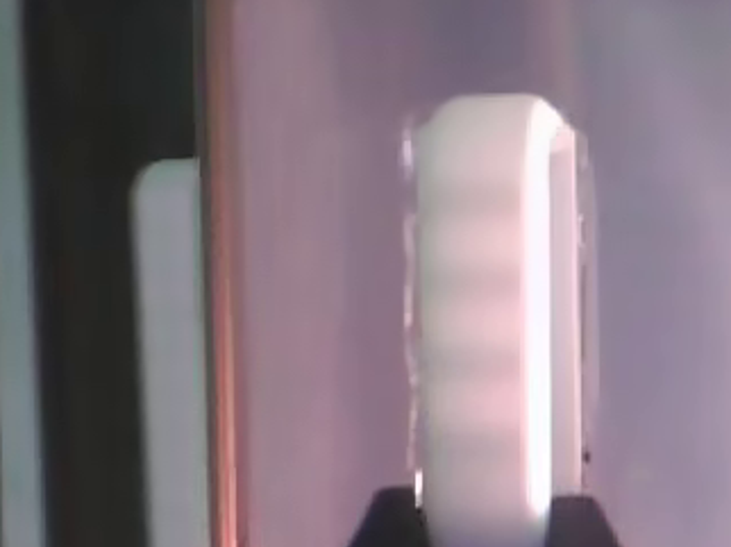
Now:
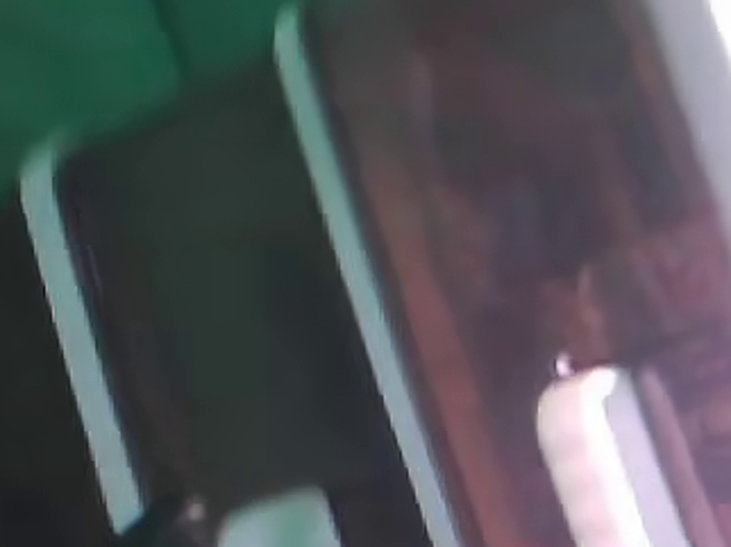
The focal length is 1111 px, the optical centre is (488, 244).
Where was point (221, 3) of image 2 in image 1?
out of view
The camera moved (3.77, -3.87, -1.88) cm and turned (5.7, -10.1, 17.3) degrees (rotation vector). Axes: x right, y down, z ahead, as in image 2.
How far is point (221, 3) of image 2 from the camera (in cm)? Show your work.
Match in image 1: out of view, so can't triangulate
Depth by eye ≈ 56.8 cm
